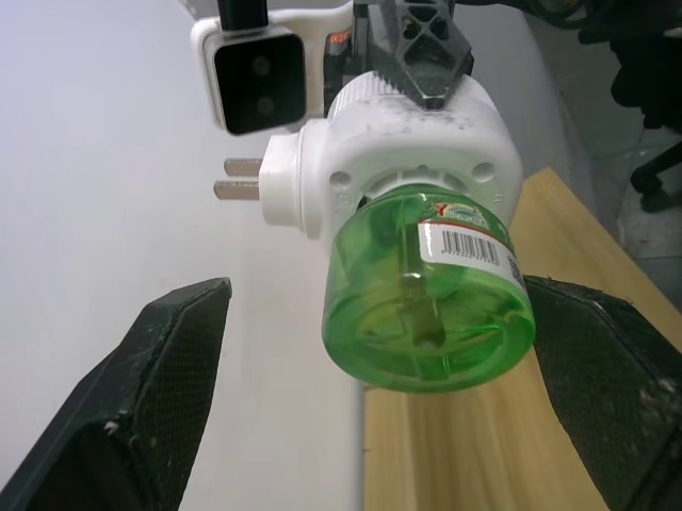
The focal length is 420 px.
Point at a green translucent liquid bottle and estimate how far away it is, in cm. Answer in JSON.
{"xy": [429, 314], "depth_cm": 8.4}
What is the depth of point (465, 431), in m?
0.358
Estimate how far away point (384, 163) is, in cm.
10.6
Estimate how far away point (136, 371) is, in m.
0.063
